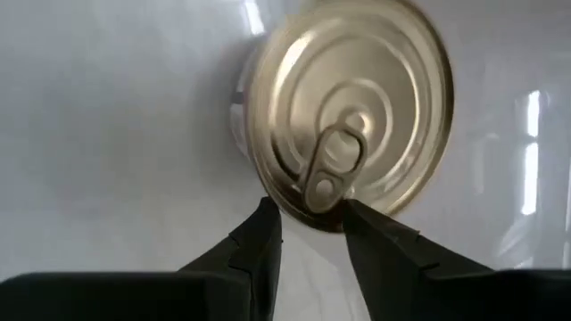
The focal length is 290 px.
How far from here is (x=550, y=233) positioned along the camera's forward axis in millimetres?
288

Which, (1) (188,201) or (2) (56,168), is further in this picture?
(1) (188,201)

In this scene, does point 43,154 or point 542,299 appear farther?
point 43,154

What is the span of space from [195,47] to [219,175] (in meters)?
0.057

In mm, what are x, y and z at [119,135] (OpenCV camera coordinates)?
(-69, -11, 116)

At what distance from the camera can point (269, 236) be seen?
0.077 meters

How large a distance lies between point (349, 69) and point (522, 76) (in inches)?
7.13

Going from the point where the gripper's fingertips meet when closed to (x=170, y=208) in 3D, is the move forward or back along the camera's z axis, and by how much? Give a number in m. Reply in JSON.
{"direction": "forward", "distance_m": 0.023}

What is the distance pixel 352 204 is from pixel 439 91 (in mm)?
64

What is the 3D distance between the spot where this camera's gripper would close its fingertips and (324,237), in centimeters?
7.0

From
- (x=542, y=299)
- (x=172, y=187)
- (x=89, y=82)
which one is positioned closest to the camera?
(x=542, y=299)

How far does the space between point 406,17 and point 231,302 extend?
11.1 cm

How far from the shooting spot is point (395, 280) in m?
0.069

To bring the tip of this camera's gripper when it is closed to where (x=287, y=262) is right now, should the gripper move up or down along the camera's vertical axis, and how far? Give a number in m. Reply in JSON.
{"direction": "down", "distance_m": 0.039}

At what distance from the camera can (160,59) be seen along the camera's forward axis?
11.5cm

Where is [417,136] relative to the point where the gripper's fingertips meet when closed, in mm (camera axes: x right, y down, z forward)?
(44, -30, 14)

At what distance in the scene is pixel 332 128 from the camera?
0.107 metres

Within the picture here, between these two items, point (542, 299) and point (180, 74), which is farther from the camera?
point (180, 74)

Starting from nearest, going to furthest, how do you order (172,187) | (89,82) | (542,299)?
(542,299)
(89,82)
(172,187)

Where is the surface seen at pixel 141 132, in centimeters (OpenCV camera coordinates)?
(-6.2, -1.3, 11.9)

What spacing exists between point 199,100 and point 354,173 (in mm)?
73

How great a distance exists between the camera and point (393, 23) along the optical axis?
0.107 meters

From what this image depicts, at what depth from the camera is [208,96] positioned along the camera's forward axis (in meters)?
0.126

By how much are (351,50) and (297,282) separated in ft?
0.435

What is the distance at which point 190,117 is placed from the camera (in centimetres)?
12.5

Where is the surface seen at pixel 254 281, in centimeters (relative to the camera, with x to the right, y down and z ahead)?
(-0.8, 2.6, 6.2)

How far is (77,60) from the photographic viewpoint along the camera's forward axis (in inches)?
4.12
